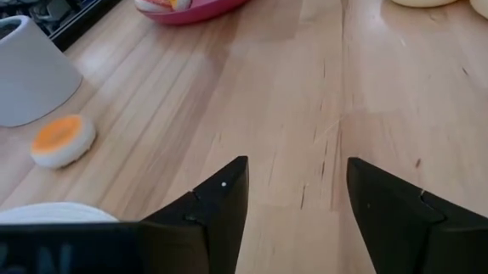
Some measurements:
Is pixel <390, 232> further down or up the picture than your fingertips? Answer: down
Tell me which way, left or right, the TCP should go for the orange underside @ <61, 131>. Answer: left
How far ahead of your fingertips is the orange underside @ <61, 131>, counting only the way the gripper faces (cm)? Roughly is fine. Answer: about 11cm
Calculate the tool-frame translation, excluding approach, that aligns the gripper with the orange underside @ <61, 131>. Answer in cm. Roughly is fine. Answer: 19cm left, 3cm down
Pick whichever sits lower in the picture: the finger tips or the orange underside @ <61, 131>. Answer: the finger tips
